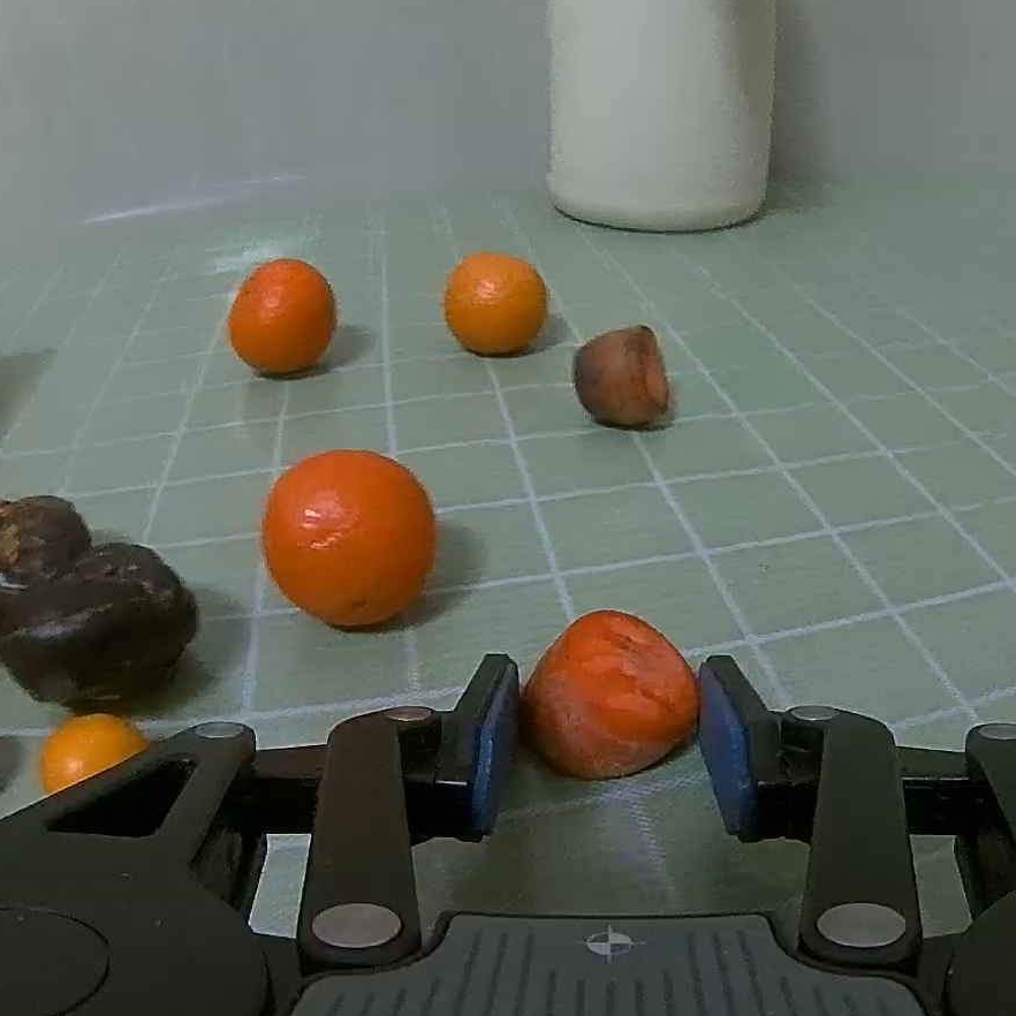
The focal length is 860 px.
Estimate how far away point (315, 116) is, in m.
0.485
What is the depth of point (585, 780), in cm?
15.0
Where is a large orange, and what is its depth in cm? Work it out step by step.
Position in the image: (351, 529)
Edges: (348, 450), (348, 627)
Size in the image = 627 - 450 = 177 px
True size ≈ 3.7 cm
Depth = focal length · true size / size in the image = 860 · 3.7 / 177 = 18.0 cm
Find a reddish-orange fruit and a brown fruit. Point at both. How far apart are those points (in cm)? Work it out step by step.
Reddish-orange fruit: at (613, 695), depth ≈ 14.4 cm
Brown fruit: at (620, 378), depth ≈ 25.0 cm
Gap in the image plane ≈ 6.5 cm
Depth gap = 25.0 - 14.4 = 10.6 cm
Straight-line distance = √(gap in the image plane² + depth gap²) = √(6.5² + 10.6²) = 12.4 cm
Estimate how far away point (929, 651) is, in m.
0.178
